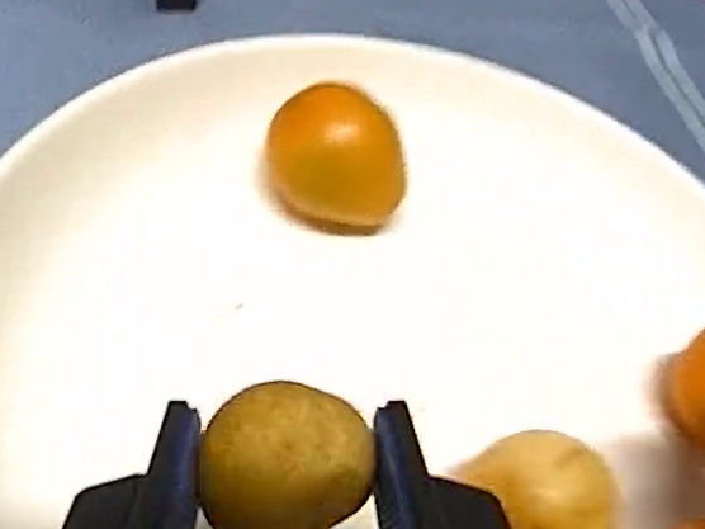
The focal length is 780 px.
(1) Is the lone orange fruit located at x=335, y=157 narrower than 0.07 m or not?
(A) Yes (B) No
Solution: (A) Yes
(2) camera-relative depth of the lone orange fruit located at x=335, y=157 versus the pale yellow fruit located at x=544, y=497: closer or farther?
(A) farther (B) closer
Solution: (A) farther
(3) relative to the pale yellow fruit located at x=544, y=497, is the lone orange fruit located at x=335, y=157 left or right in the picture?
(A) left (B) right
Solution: (A) left
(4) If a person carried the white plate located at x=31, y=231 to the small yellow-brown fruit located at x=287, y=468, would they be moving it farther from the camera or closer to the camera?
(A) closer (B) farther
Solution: (A) closer
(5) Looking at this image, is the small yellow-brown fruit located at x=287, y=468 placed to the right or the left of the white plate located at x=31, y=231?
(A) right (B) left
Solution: (A) right
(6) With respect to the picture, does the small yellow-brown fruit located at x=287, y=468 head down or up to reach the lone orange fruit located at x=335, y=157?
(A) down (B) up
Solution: (B) up
